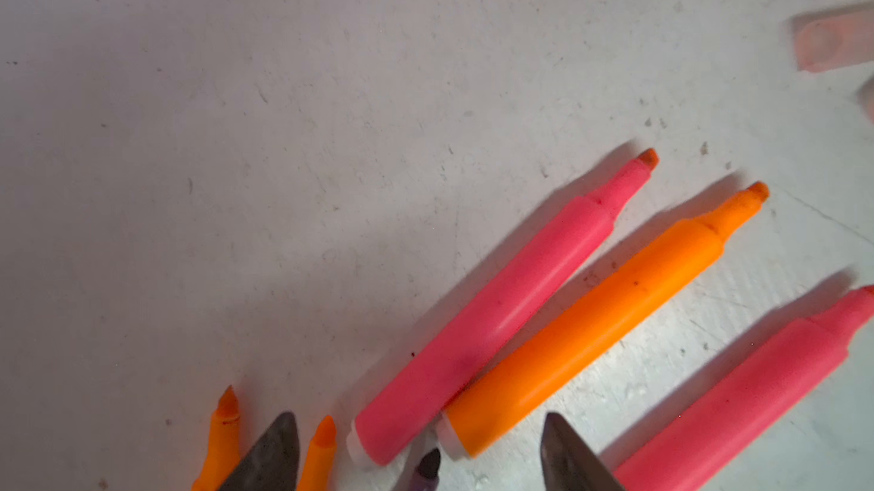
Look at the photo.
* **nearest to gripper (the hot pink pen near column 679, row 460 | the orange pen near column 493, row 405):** orange pen
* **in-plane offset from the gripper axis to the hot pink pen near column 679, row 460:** right: 3.0 inches, then down: 1.0 inches
